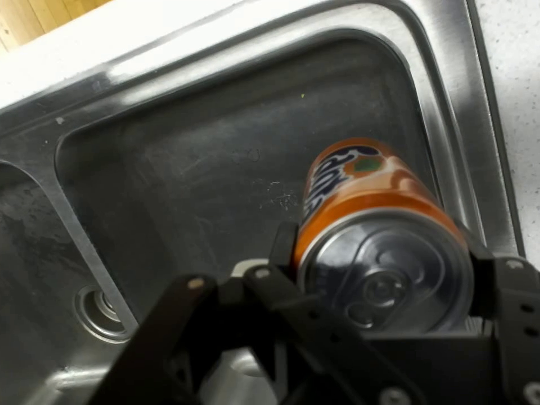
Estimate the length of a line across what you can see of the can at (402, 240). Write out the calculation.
Physical span: about 5.6 cm
Edge pixels: (301, 223), (467, 252)
Apparent span = sqrt((467 - 301)^2 + (252 - 223)^2) = 169 px
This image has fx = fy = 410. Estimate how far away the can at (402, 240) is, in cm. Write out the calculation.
Distance = focal length * physical span / apparent span = 410 * 5.6 / 169 = 13.6 cm
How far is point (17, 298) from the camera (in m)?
0.681
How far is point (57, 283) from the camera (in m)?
0.649
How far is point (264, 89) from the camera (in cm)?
43.9
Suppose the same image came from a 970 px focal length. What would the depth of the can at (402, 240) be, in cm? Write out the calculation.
Distance = focal length * physical span / apparent span = 970 * 5.6 / 169 = 32.1 cm
